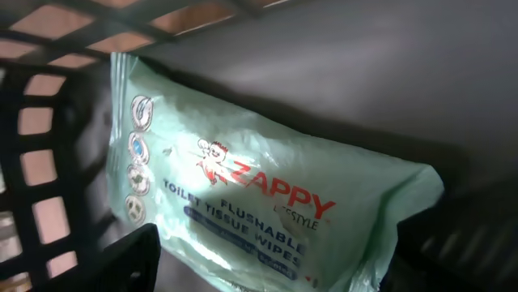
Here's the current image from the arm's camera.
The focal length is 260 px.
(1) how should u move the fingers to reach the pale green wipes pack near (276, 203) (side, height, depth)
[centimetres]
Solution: right 0.6cm, up 1.9cm and back 0.4cm
